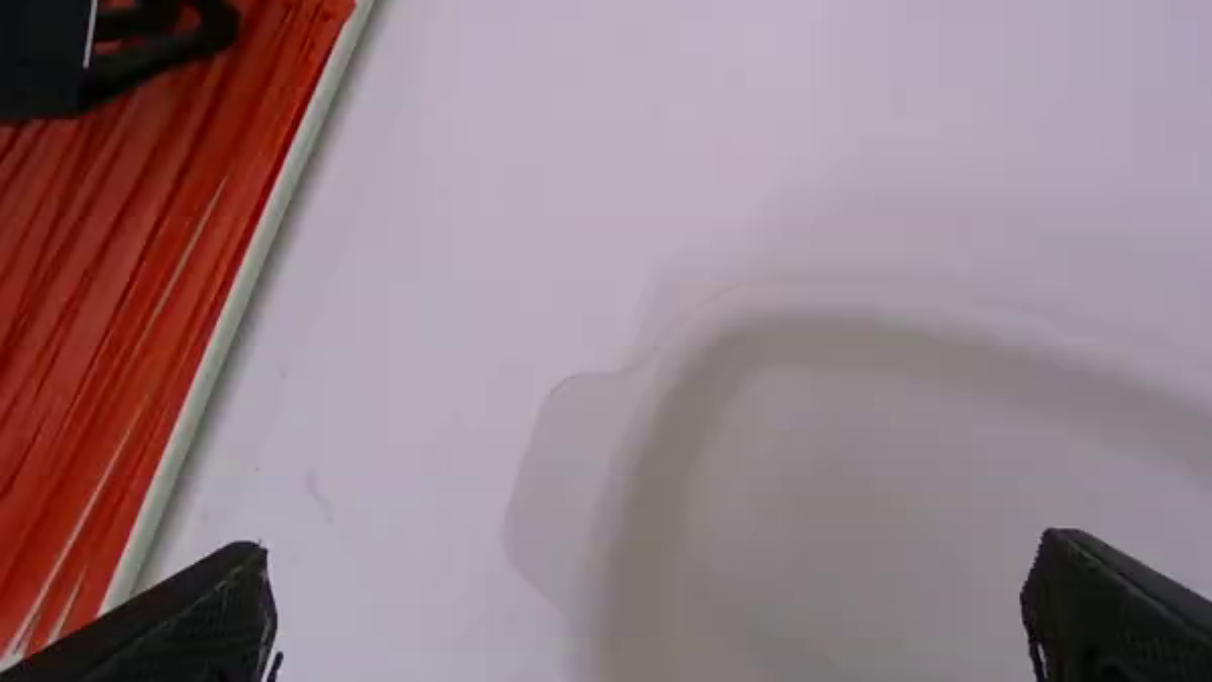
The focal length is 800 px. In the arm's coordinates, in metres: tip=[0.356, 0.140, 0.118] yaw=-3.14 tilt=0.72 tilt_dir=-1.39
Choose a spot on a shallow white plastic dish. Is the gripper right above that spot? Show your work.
Shallow white plastic dish: at (780, 519)
Spot straight below the gripper: (735, 528)
Offset right in the image ≈ 0.013 m
Offset up in the image ≈ 0.003 m
Image right, in the arm's axes = (cos(yaw), sin(yaw)) = (cos(-3.14), sin(-3.14)) = (-1.000, -0.002)
Image up, in the arm's axes = (-sin(yaw), cos(yaw)) = (0.002, -1.000)
Move = offset right × image right + offset up × image up = 0.013 × (-1.000, -0.002) + 0.003 × (0.002, -1.000) = (-0.013, -0.003) m
New position = tip + move = (0.356, 0.140) + (-0.013, -0.003) = (0.343, 0.137) m
Distance to move = √((-0.013)² + (-0.003)²) = 0.013 m
Lined up (within 0.02 m)? 0.013 < 0.02, so yes
